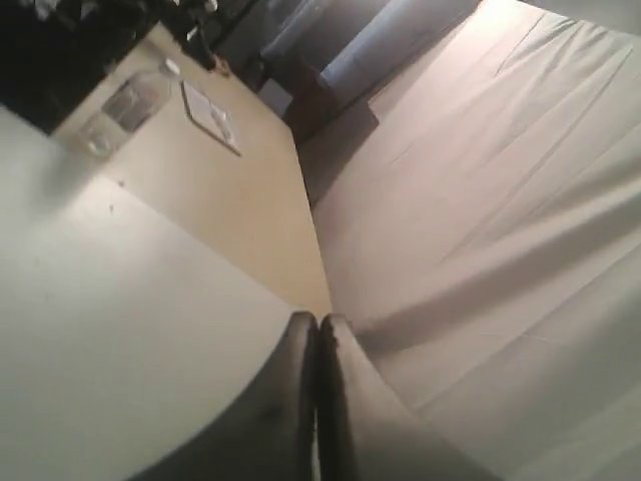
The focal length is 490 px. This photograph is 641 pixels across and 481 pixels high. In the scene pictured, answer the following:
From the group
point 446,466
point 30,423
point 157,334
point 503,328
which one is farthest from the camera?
point 503,328

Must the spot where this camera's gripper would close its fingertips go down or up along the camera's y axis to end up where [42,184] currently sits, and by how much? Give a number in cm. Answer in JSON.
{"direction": "up", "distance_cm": 7.7}

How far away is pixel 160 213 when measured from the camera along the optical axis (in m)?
0.79

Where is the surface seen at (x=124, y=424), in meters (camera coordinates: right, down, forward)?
(-0.183, 0.192, 0.468)

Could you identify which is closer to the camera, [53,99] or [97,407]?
[97,407]

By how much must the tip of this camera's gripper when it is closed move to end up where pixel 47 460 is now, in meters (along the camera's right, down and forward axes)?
(-0.214, 0.158, 0.273)

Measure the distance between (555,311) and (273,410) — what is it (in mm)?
808

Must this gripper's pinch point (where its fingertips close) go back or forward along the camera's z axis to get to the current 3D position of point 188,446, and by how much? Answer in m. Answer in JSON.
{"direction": "back", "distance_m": 0.055}

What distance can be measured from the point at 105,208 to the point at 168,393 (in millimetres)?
294

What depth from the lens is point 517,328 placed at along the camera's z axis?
80.7 centimetres

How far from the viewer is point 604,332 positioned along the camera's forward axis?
720 mm

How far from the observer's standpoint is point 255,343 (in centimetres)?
71.5

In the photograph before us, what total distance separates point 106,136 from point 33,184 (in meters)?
0.18

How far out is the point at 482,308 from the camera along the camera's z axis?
0.87 meters

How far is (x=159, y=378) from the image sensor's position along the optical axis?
0.54 m

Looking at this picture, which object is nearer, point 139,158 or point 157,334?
point 157,334

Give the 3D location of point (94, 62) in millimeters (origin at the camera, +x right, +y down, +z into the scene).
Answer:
(-322, -226, 713)

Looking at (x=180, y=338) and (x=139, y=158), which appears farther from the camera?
(x=139, y=158)

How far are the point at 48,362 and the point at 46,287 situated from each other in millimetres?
94

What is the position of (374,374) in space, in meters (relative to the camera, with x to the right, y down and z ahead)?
(0.010, 0.028, 0.089)

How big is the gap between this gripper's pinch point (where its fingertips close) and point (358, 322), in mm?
956

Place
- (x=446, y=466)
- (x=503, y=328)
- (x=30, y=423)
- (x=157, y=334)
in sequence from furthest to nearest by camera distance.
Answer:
(x=503, y=328) > (x=157, y=334) > (x=30, y=423) > (x=446, y=466)

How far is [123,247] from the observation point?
0.66m

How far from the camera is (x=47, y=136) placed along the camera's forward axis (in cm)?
72.8

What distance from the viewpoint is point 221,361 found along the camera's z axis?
2.075ft
